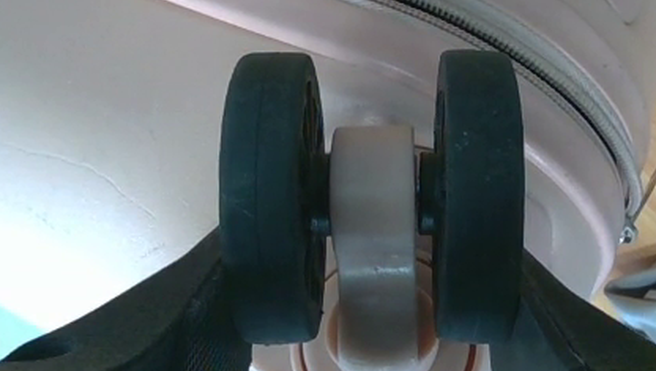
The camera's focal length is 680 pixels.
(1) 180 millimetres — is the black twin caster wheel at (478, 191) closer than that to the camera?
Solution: Yes.
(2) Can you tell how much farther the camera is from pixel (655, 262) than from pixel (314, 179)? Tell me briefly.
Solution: 365 millimetres, approximately.
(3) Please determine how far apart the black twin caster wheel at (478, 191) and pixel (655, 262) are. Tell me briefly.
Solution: Just about 442 millimetres.
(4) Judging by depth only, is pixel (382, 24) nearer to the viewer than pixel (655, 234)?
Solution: Yes.
